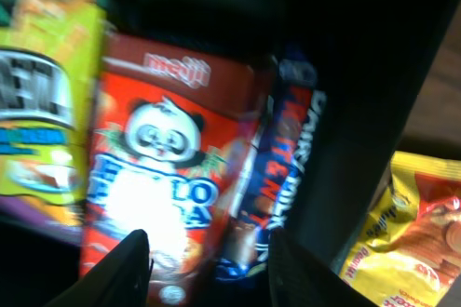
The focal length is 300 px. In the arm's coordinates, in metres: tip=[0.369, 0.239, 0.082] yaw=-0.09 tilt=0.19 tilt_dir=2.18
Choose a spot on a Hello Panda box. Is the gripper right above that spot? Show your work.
Hello Panda box: pixel (157, 171)
Spot straight below the gripper: (217, 193)
Offset right in the picture ~ -0.026 m
Offset up in the picture ~ 0.012 m
Picture right, in the arm's axes = (cos(yaw), sin(yaw)) = (cos(-0.09), sin(-0.09)) = (0.996, -0.090)
Picture up, in the arm's axes = (-sin(yaw), cos(yaw)) = (0.090, 0.996)
Move = offset right * picture right + offset up * picture up = -0.026 * (0.996, -0.090) + 0.012 * (0.090, 0.996) = (-0.025, 0.014) m
Target = tip + move = (0.369, 0.239) + (-0.025, 0.014) = (0.344, 0.253) m
Distance to move = sqrt((-0.025)**2 + 0.014**2) = 0.029 m
Lined up (within 0.02 m)? 0.029 >= 0.02, so no
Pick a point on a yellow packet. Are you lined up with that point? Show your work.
Yellow packet: pixel (432, 236)
Spot straight below the gripper: (217, 193)
Offset right in the picture ~ 0.108 m
Offset up in the picture ~ -0.028 m
Picture right, in the arm's axes = (cos(yaw), sin(yaw)) = (cos(-0.09), sin(-0.09)) = (0.996, -0.090)
Picture up, in the arm's axes = (-sin(yaw), cos(yaw)) = (0.090, 0.996)
Move = offset right * picture right + offset up * picture up = 0.108 * (0.996, -0.090) + (-0.028) * (0.090, 0.996) = (0.105, -0.038) m
Target = tip + move = (0.369, 0.239) + (0.105, -0.038) = (0.474, 0.201) m
Distance to move = sqrt(0.105**2 + (-0.038)**2) = 0.112 m
Lined up (within 0.02 m)? 0.112 >= 0.02, so no
